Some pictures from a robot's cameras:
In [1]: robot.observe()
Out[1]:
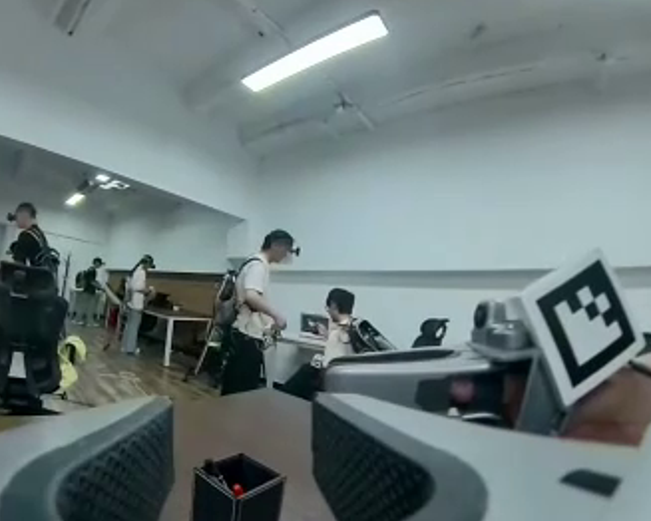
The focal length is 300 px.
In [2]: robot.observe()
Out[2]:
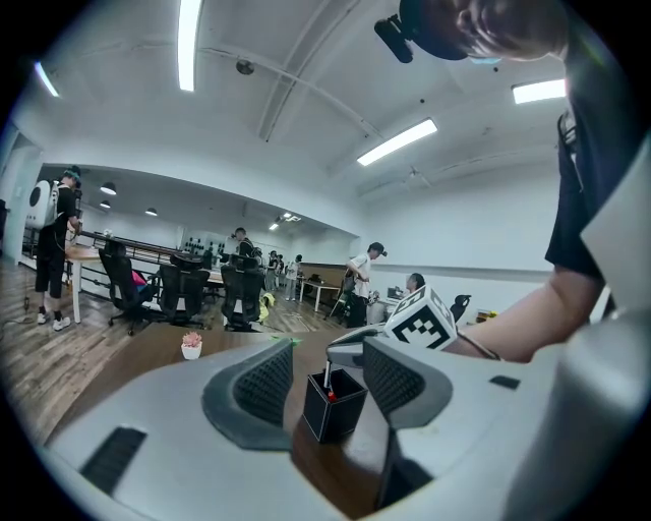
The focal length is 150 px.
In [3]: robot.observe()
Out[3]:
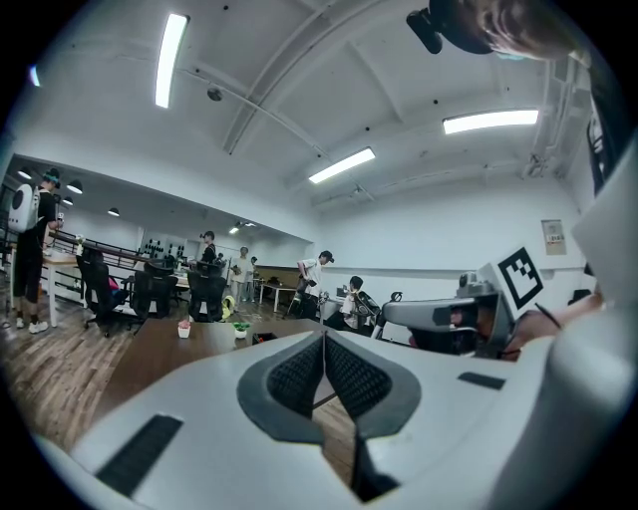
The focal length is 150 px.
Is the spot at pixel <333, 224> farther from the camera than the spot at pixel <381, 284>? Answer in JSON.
{"result": true}
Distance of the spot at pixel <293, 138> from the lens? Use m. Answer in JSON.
{"result_m": 2.28}
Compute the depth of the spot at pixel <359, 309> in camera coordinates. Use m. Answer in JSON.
{"result_m": 2.00}
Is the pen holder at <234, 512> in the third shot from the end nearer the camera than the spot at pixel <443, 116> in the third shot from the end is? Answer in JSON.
{"result": true}
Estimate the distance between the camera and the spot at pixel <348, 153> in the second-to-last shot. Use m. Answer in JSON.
{"result_m": 2.68}
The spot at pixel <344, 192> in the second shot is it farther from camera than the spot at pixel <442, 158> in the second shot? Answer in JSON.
{"result": true}
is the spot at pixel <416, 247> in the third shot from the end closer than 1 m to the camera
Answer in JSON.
{"result": false}
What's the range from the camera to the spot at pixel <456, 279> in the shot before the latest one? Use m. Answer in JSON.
{"result_m": 2.06}
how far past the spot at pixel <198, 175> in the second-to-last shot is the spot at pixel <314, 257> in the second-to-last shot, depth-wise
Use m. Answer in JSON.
{"result_m": 3.46}
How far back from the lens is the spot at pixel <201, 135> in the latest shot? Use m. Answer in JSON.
{"result_m": 2.05}
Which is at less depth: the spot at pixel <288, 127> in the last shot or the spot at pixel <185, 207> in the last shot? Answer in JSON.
{"result": "spot at pixel <288, 127> in the last shot"}
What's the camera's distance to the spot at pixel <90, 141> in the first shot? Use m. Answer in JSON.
{"result_m": 2.07}
